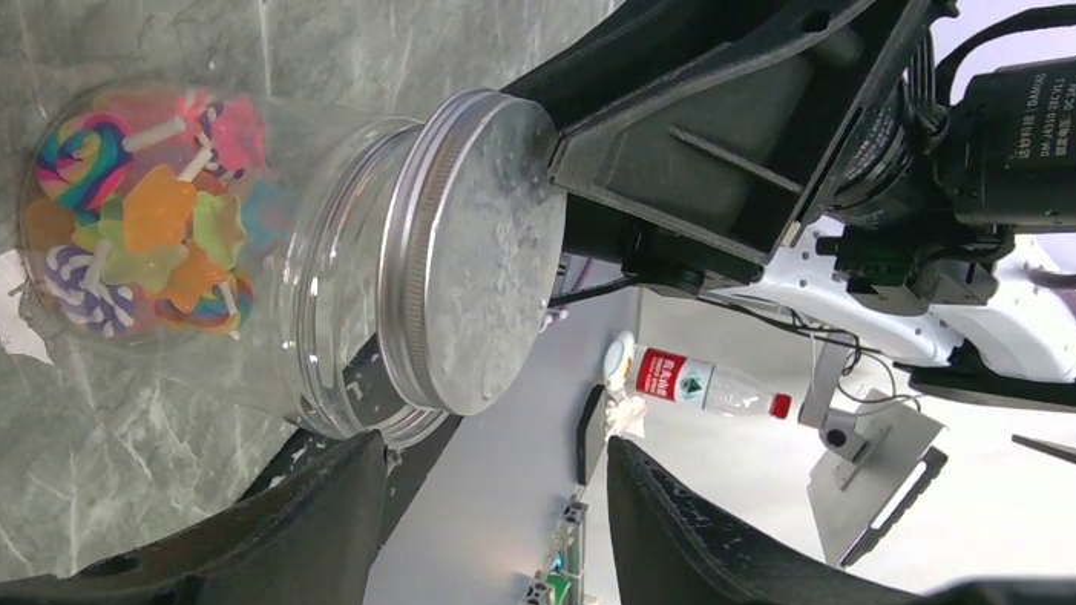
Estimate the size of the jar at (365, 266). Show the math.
Real size ≈ 13.9 cm
Edge pixels: (27, 259), (554, 271)
Apparent size = √((554 − 27)² + (271 − 259)²) = 527 px
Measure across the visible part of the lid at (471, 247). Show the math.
Real size ≈ 7.7 cm
Edge pixels: (439, 409), (502, 94)
Apparent size = √((502 − 439)² + (409 − 94)²) = 321 px
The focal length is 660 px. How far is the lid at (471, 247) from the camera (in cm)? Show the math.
Distance from the camera = focal length × real size ÷ apparent size = 660 × 7.7 ÷ 321 = 15.8 cm
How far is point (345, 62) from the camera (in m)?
0.260
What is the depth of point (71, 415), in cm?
19.3
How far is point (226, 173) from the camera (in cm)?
15.1
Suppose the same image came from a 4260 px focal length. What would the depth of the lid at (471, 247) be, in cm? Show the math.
Distance from the camera = focal length × real size ÷ apparent size = 4260 × 7.7 ÷ 321 = 102.2 cm
